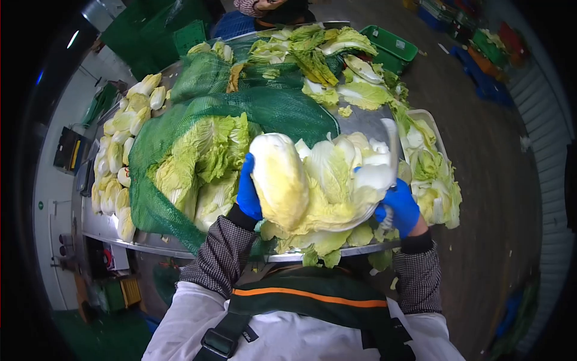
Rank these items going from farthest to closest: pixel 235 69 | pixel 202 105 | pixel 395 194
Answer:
pixel 235 69, pixel 202 105, pixel 395 194

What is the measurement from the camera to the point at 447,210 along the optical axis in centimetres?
62.9

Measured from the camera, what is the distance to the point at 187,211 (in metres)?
0.428

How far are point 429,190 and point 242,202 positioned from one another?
732 mm

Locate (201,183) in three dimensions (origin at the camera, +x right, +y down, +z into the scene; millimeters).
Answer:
(-297, -11, 497)

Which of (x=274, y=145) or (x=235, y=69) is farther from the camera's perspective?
(x=235, y=69)

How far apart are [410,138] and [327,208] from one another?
70.1 cm

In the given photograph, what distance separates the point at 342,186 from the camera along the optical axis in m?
0.456

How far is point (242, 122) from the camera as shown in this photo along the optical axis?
437 millimetres

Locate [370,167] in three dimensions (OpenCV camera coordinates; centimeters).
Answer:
(12.1, -3.5, 30.1)

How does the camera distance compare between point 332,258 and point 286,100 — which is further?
point 286,100

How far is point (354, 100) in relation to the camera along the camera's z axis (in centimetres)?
59.5

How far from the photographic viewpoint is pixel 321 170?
0.458 m

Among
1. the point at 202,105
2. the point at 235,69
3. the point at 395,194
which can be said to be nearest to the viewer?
the point at 395,194

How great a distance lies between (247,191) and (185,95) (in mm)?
516

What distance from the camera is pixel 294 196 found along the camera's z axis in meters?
0.289

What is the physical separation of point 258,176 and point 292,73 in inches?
20.02

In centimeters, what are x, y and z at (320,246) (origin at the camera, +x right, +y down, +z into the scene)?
(5.5, 16.1, 48.1)

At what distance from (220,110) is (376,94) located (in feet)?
1.734

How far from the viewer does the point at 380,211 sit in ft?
1.013

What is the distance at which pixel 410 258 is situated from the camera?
27.4 centimetres

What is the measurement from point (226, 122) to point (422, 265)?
0.569m
